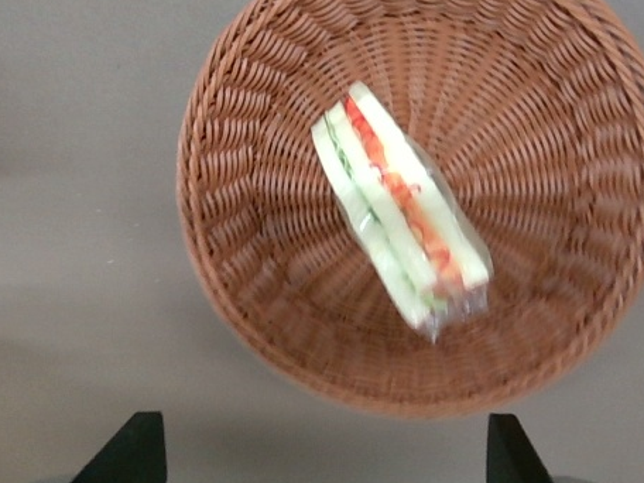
[request] Tell me the distance from the viewpoint to the basket at x=254, y=84.
[reply] 339 mm
[request] Can you tell how far the spot at x=278, y=425 is from the camera?
[reply] 437 mm
[request] How far off is the spot at x=384, y=30 from whoever took this picture?
[reply] 339 mm
[request] Checking: how far is the spot at x=384, y=30 from the basket at x=254, y=84?
[reply] 87 mm
[request] Estimate the true distance between the spot at x=113, y=230 and the spot at x=356, y=26.
[reply] 225 mm
[request] depth from camera for the spot at x=113, y=230
[reply] 412 mm
[request] distance from camera to the spot at x=356, y=26?
[reply] 342 mm
